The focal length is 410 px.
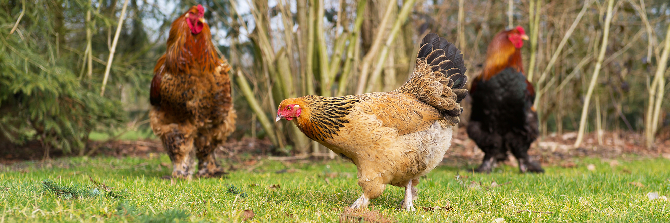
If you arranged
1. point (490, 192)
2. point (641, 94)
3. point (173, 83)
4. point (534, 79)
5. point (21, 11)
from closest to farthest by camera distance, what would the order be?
point (490, 192)
point (173, 83)
point (21, 11)
point (534, 79)
point (641, 94)

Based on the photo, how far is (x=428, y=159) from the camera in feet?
11.5

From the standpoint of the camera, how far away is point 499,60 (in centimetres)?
611

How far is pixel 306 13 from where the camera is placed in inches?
297

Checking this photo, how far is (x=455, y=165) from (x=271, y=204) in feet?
16.4

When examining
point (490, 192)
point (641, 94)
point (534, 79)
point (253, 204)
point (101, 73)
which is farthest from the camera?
point (641, 94)

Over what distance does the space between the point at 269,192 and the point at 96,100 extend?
4367mm

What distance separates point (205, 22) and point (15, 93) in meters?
3.78

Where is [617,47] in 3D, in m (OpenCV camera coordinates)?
(6.59, -1.50, 9.61)

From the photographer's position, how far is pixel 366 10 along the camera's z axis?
8.77 metres

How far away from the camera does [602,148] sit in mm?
9664

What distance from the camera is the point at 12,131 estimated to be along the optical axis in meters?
7.03

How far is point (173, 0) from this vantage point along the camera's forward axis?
8609mm

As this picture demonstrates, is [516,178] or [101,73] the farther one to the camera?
[101,73]

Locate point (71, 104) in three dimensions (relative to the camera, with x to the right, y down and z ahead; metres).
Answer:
(-4.14, -0.12, 6.46)

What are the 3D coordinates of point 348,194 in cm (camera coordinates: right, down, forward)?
(13, 80, 396)

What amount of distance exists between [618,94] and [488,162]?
22.0 ft

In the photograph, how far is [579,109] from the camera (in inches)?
518

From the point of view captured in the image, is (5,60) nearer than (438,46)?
No

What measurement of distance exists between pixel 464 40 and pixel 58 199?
384 inches

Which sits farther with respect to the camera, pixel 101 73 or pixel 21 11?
pixel 101 73

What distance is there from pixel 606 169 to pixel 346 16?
16.9 ft

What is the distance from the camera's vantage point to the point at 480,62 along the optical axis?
10.5 metres
